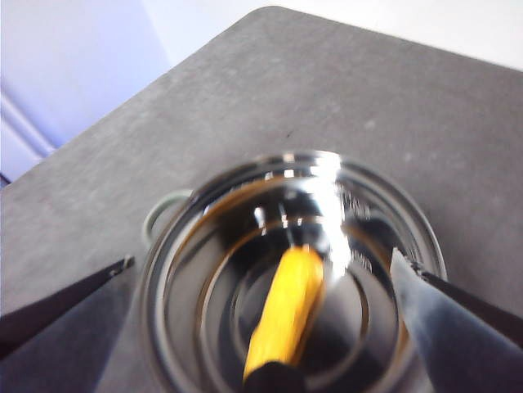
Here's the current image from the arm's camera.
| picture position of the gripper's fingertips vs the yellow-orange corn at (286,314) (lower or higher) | higher |
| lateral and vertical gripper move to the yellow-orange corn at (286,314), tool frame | right by 1.6 cm and down by 13.5 cm |
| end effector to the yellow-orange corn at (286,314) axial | 14.0 cm |
